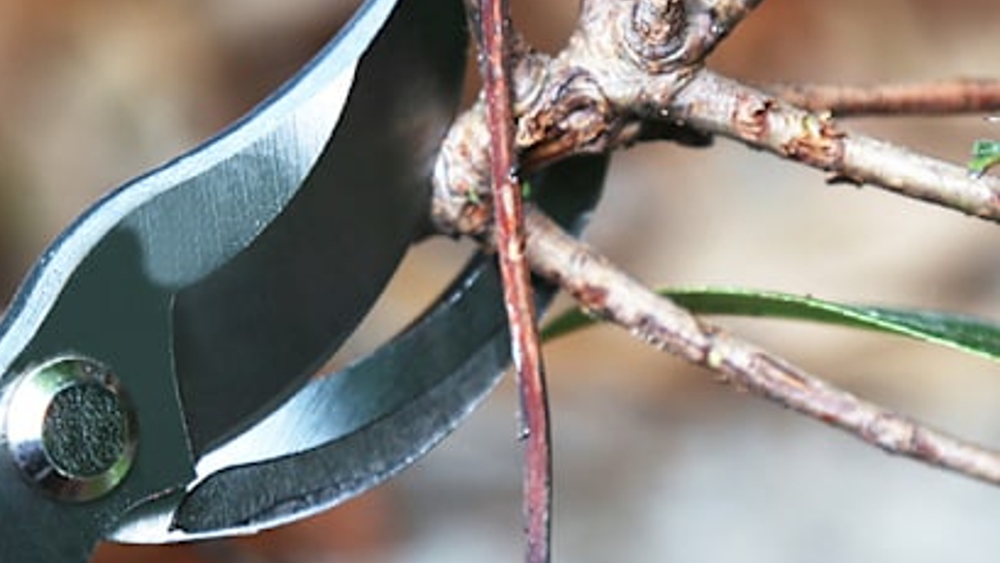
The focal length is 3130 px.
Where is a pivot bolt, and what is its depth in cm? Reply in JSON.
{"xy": [72, 427], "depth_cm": 27.4}
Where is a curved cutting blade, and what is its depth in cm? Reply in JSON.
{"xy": [250, 241], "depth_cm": 28.3}
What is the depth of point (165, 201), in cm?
28.0
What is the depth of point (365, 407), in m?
0.29
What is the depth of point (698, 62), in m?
0.28
